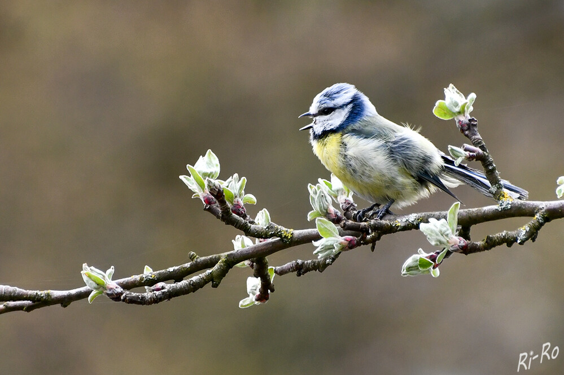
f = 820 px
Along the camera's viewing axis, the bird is 378mm out.
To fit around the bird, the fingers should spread 48mm.
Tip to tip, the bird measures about 112mm.
